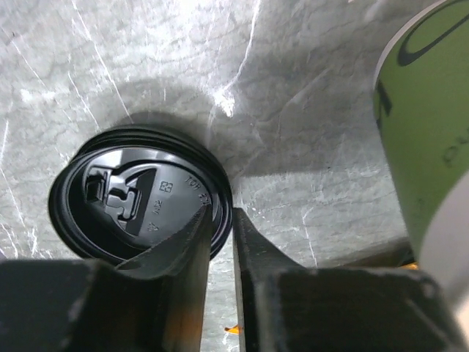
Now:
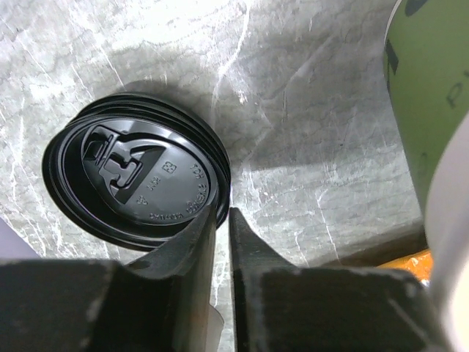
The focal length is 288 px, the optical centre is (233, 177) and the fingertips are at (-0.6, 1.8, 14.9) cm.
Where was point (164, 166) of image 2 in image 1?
[161, 186]
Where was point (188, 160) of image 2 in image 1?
[182, 175]
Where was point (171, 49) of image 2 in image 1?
[172, 67]
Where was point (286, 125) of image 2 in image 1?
[278, 146]
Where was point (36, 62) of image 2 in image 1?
[30, 67]
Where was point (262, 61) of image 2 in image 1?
[260, 86]
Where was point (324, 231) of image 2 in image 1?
[306, 246]
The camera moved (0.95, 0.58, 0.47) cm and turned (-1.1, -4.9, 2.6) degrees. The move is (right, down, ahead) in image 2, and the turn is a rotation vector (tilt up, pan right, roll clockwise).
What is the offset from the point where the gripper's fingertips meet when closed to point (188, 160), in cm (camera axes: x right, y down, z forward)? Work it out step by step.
Match in image 1: (182, 175)
Lens distortion: small
Without the rotation = (182, 175) rotated by (1.1, 4.9, -2.6) degrees = (207, 171)
Parallax in x = 207 - 188 = 19 px
Pixels from centre = 207 - 233 = -26 px
Depth = (focal length * move right - pixels from centre * move ahead) / parallax = (288 * 0.95 - (-26) * 0.47) / 19 = (273.6 - (-12.22)) / 19 = 285.82 / 19 = 15.0 cm
Right of the camera = (x - centre x) * depth / focal length = (188 - 233) * 15.0 / 288 = -2.3 cm
Down from the camera = (y - centre y) * depth / focal length = (160 - 177) * 15.0 / 288 = -0.9 cm
From the fingertips = (right, down, depth) - fingertips = (-2.3, -0.9, 15.0) - (-0.6, 1.8, 14.9) = (-1.7, -2.7, 0.1) cm
Between the fingers? no
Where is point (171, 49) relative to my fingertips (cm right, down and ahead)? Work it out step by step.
Match in image 1: (172, 67)
Lens distortion: small
Without the rotation = (172, 67) rotated by (1.1, 4.9, -2.6) degrees = (192, 65)
Parallax in x = 192 - 171 = 21 px
Pixels from centre = 192 - 233 = -41 px
Depth = (focal length * move right - pixels from centre * move ahead) / parallax = (288 * 0.95 - (-41) * 0.47) / 21 = (273.6 - (-19.27)) / 21 = 292.87 / 21 = 13.9 cm
Right of the camera = (x - centre x) * depth / focal length = (171 - 233) * 13.9 / 288 = -3.0 cm
Down from the camera = (y - centre y) * depth / focal length = (49 - 177) * 13.9 / 288 = -6.2 cm
From the fingertips = (right, down, depth) - fingertips = (-3.0, -6.2, 13.9) - (-0.6, 1.8, 14.9) = (-2.4, -8.0, -1.0) cm
Between the fingers? no
